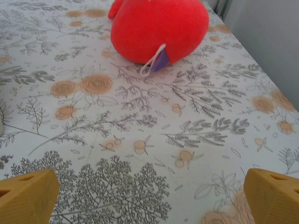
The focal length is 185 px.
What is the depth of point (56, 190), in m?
0.094
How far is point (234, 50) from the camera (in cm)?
32.4
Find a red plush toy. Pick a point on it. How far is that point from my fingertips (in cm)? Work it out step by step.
Where the fingertips would meet: at (151, 178), depth ≈ 9.4 cm
Red plush toy: at (159, 30), depth ≈ 20.4 cm
Forward = object depth - fingertip depth = 20.4 - 9.4 = 11.0 cm
Right of the fingertips ≈ 1.0 cm
Down from the fingertips ≈ -12.4 cm
Distance = √(forward² + right² + down²) = √(11.0² + 1.0² + (-12.4)²) = 16.6 cm
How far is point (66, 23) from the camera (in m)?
0.326
